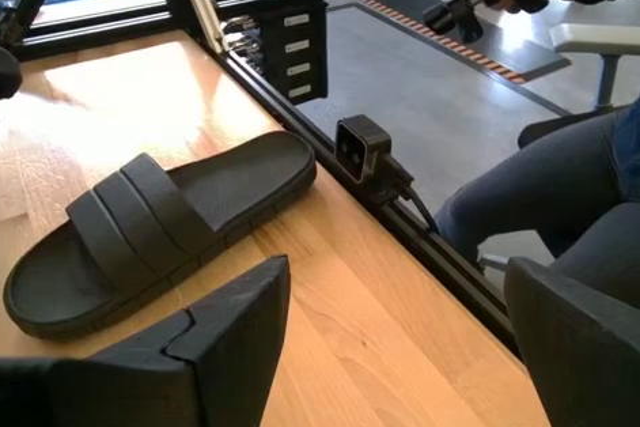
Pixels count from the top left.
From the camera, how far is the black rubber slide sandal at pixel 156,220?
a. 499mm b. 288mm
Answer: b
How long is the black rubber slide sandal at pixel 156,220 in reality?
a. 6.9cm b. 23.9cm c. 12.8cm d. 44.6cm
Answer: b
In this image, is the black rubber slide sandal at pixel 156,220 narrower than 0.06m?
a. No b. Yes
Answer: a
